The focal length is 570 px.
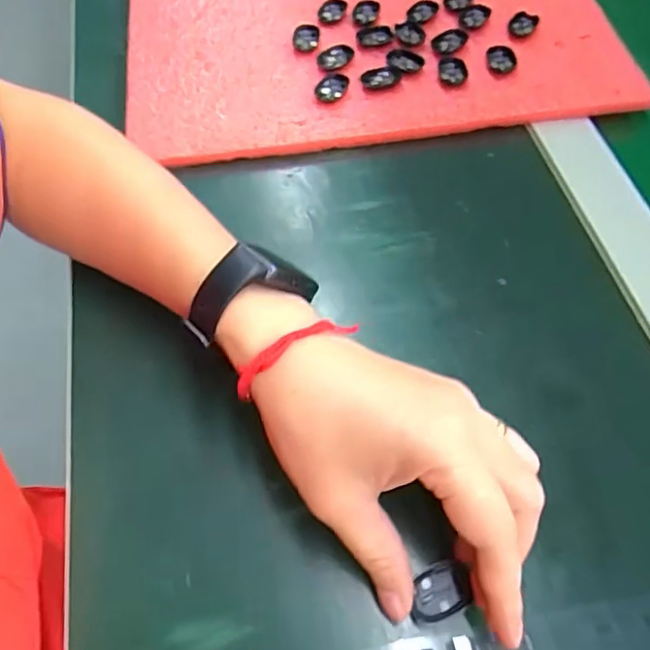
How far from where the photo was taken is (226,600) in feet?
0.794

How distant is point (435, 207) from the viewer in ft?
1.134

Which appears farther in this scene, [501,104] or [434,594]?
[501,104]

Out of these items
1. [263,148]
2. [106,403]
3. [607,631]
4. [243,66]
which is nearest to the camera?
[607,631]

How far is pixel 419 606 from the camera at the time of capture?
237 millimetres

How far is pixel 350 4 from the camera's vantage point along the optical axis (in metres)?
0.431

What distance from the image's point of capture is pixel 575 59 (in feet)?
1.328

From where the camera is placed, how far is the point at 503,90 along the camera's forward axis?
0.387 m

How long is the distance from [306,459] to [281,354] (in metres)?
0.041

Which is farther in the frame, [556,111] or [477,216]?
[556,111]

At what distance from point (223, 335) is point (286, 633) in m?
0.125

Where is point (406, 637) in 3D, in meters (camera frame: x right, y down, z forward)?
(0.033, 0.127, 0.234)

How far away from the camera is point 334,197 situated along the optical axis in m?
0.357

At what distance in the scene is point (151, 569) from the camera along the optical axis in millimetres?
250

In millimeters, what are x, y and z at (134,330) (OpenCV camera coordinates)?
(-100, 3, 302)

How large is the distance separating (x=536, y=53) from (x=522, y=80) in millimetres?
34

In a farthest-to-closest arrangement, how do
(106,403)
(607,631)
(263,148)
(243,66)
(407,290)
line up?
(243,66)
(263,148)
(407,290)
(106,403)
(607,631)

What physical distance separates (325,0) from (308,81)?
0.279 ft

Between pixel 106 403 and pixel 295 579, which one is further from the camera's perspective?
pixel 106 403

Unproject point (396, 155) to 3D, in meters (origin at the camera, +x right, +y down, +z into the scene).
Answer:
(0.045, -0.108, 0.366)

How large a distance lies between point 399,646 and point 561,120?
13.12 inches

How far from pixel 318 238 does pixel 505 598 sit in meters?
0.215

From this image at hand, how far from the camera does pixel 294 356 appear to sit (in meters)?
0.222
